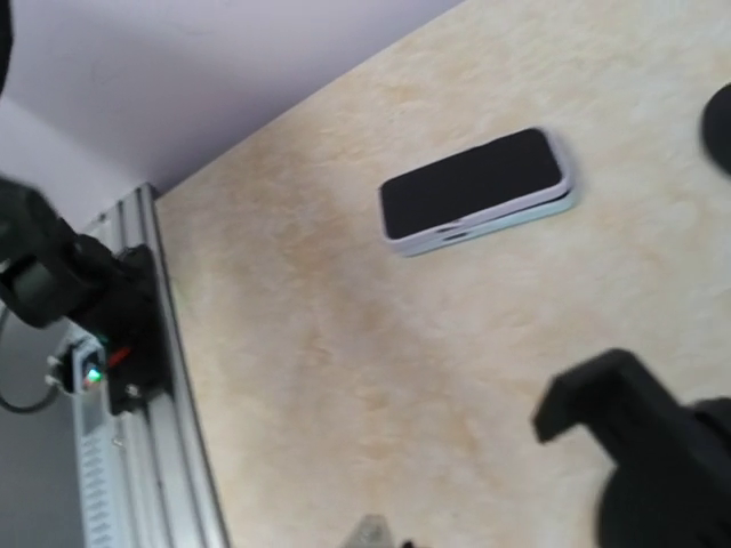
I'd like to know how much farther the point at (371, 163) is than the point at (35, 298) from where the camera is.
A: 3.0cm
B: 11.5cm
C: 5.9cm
B
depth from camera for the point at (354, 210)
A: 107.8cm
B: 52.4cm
B
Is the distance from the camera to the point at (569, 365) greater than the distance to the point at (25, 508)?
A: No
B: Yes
A
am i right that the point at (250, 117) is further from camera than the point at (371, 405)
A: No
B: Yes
B
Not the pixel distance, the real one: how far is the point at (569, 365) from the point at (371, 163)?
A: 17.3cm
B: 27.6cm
B
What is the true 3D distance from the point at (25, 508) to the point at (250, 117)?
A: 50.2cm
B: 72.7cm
A
